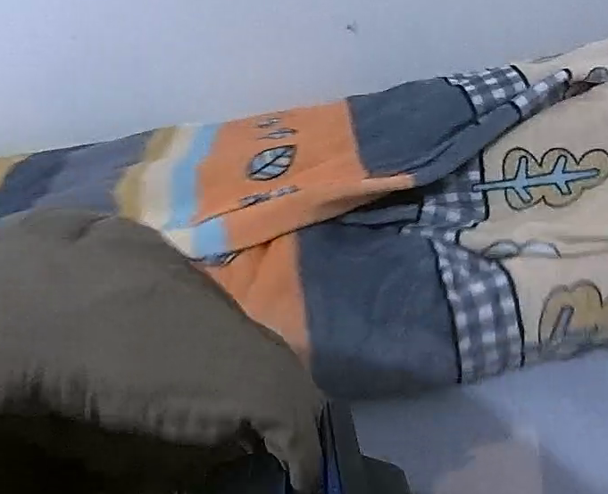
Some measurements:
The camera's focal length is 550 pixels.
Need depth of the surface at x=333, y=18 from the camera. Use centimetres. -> I'd estimate 77.1 cm.
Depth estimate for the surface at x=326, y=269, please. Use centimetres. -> 46.5 cm or so.
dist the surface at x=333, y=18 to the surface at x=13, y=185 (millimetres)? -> ~510 mm
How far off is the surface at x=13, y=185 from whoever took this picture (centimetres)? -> 64.6 cm.
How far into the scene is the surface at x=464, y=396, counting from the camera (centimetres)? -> Looks like 43.6 cm.
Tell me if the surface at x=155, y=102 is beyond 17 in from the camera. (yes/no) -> Yes
